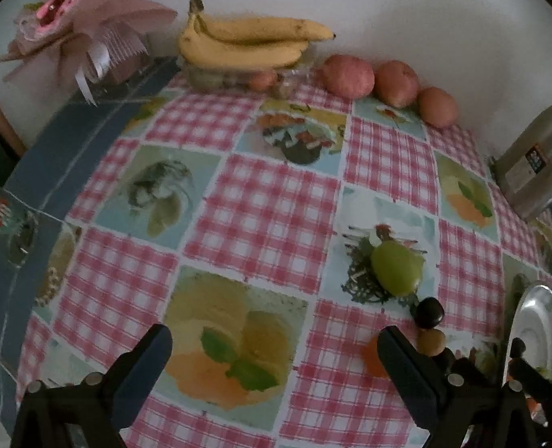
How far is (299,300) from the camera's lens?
0.193 meters

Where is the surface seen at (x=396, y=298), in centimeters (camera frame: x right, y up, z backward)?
(10.9, -6.5, -19.7)

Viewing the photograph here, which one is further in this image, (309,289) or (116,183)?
(116,183)

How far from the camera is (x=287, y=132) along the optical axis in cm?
27.6

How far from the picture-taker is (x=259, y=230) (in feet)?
0.721

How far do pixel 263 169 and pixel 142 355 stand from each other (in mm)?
210

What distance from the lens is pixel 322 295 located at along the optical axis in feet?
0.644

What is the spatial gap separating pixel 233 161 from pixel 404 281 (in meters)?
0.200

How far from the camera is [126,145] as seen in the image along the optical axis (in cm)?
26.5

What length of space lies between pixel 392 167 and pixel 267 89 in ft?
0.627

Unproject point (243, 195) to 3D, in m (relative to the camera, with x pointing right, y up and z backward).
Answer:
(-0.031, 0.027, -0.235)

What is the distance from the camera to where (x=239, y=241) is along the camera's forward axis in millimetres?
213

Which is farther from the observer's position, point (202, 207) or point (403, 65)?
point (403, 65)

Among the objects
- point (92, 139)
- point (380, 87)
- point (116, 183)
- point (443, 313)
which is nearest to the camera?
point (443, 313)

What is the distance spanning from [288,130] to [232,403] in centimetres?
28.1

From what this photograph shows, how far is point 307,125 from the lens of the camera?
28.4 centimetres

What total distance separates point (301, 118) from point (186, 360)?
29.0 centimetres

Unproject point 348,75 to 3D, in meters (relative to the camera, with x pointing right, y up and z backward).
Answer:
(0.099, 0.207, -0.287)

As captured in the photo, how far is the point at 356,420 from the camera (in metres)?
0.146

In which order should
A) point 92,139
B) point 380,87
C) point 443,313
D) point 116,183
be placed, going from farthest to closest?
point 380,87 → point 92,139 → point 116,183 → point 443,313

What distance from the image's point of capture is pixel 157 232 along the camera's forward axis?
8.40 inches

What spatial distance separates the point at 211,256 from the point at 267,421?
14.6 cm

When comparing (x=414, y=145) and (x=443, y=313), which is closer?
(x=443, y=313)
